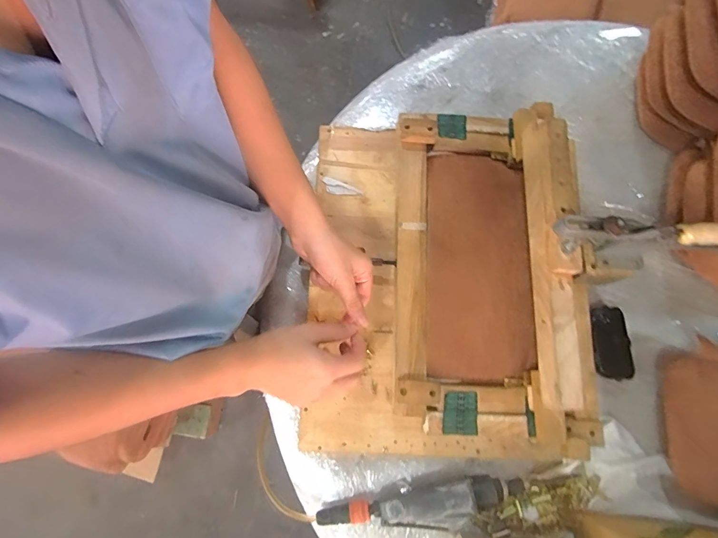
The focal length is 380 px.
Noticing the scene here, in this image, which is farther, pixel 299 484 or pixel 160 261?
pixel 299 484

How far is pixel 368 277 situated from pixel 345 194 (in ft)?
0.685

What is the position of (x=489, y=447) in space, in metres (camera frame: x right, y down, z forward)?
(0.192, 0.263, 0.561)

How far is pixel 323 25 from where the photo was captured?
5.723ft

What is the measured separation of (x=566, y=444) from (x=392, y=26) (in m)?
1.903

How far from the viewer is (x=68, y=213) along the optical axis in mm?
200

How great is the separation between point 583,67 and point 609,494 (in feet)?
2.464

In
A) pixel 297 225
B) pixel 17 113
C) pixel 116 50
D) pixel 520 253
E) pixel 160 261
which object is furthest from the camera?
pixel 520 253

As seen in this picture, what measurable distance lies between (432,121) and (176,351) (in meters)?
0.509

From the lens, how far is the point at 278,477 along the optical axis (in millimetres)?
1277

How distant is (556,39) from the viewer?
767 mm

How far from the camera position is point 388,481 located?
558mm

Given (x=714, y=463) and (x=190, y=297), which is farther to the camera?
(x=714, y=463)

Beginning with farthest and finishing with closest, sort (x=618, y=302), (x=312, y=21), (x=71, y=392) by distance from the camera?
(x=312, y=21) → (x=618, y=302) → (x=71, y=392)

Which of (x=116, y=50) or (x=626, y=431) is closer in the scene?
(x=116, y=50)

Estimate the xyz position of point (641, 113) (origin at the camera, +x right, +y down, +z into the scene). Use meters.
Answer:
(0.524, -0.288, 0.707)

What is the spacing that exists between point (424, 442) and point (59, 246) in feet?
1.677

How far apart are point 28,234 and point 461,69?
0.765m

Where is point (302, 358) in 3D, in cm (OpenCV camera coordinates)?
(-6.1, 9.7, 41.2)

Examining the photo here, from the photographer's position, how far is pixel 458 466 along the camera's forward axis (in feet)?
1.844

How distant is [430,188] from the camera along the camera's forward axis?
0.610 metres

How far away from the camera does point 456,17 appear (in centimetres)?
174.3

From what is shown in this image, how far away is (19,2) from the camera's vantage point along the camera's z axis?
16.0cm
